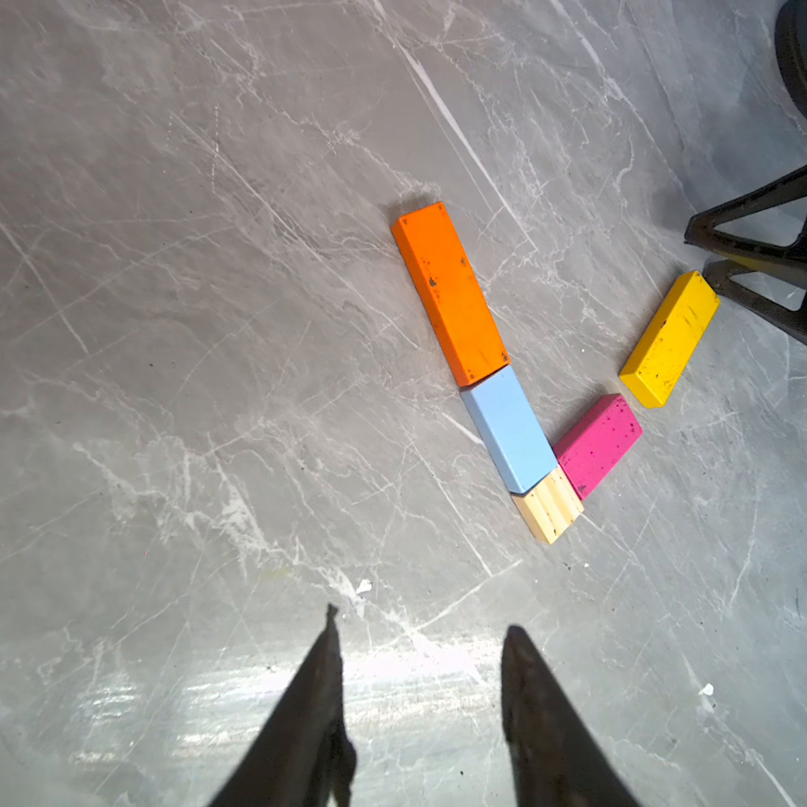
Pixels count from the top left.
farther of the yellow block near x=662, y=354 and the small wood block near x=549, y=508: The yellow block.
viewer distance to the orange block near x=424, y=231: 9 inches.
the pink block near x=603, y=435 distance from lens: 10 inches.
